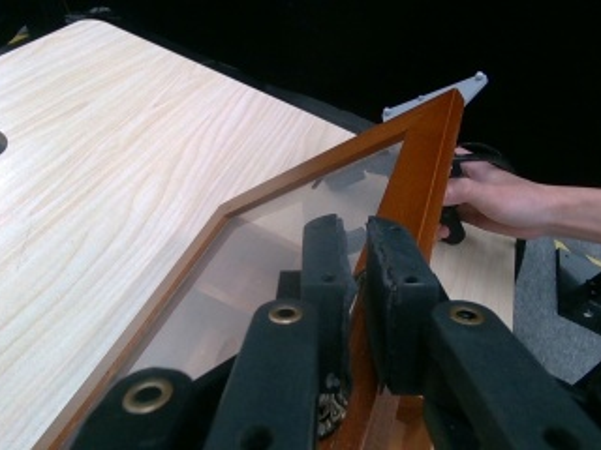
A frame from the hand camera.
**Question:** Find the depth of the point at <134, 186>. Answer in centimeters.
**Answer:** around 37.8 centimeters

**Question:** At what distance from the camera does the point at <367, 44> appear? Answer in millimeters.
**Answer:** around 588 millimeters

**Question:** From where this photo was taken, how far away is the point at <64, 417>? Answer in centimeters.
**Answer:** around 24.4 centimeters

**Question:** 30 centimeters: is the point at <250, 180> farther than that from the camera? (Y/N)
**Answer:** Y

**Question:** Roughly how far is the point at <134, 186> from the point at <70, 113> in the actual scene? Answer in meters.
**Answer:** around 0.117 meters

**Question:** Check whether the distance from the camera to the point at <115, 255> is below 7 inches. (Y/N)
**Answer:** N

